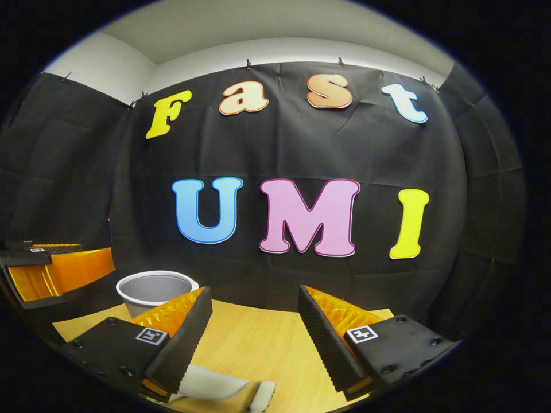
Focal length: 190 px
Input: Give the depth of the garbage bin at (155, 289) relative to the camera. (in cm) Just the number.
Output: 44.8
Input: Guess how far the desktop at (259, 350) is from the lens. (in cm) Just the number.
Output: 36.1
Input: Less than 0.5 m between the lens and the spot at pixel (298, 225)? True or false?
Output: false
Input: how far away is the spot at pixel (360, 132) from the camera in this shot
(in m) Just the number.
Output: 0.571
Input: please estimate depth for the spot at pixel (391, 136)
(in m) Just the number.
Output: 0.550
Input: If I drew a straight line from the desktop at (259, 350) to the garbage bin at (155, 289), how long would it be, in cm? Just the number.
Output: 39.7
